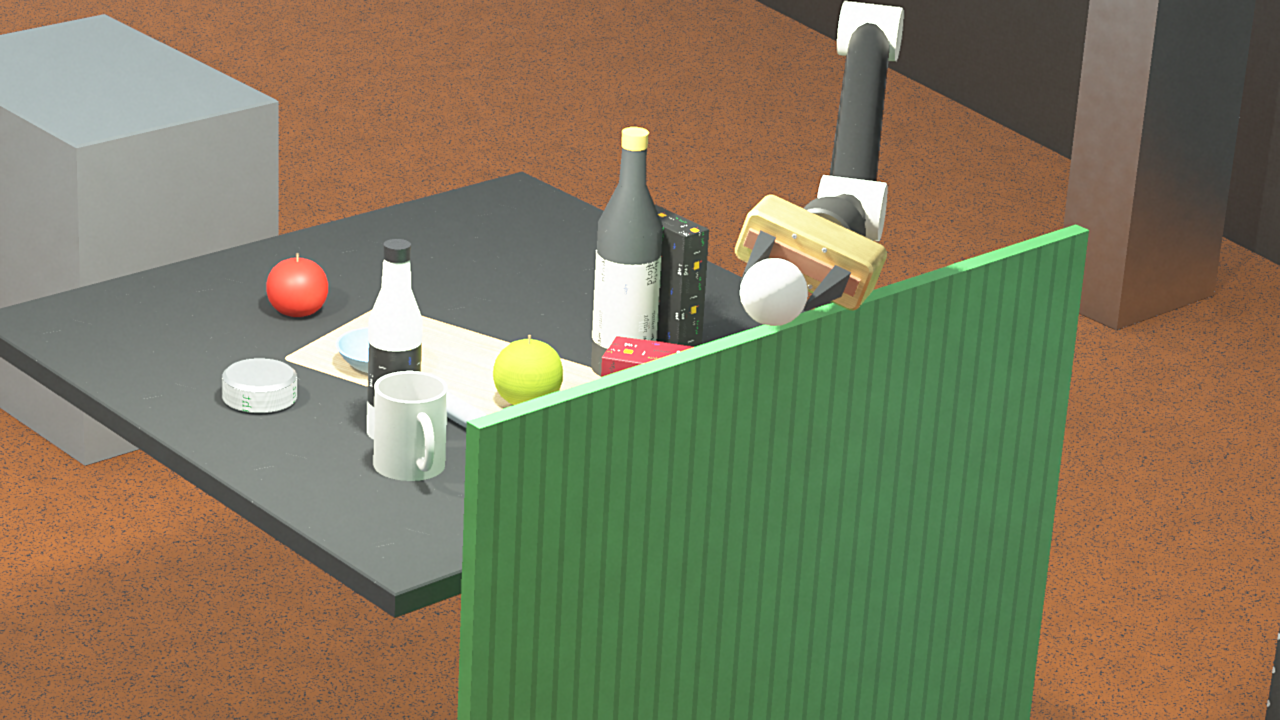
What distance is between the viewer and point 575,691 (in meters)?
3.193

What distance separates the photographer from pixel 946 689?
363.8 centimetres

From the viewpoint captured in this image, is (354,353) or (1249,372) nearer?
(354,353)

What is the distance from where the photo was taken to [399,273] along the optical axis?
11.191 feet

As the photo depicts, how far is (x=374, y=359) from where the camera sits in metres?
3.447

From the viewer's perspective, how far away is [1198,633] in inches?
194.28

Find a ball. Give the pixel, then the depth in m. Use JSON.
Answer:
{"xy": [774, 292], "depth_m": 3.042}

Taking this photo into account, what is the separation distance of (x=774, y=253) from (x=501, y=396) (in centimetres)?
52.9

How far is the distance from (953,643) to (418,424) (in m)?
0.705

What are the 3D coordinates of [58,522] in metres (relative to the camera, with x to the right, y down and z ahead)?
(-0.955, 0.267, 5.077)

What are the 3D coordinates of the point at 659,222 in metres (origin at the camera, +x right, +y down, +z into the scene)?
(0.023, -0.161, 3.607)

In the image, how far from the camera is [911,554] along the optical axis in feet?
11.478

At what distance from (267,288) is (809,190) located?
296.8 centimetres

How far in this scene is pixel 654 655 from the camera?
10.688ft

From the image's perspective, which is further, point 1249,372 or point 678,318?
point 1249,372

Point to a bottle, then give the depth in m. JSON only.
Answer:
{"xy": [627, 255], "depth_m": 3.593}

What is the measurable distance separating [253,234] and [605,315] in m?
1.813

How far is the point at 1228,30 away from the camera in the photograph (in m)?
5.905

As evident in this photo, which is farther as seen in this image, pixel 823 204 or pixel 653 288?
pixel 653 288
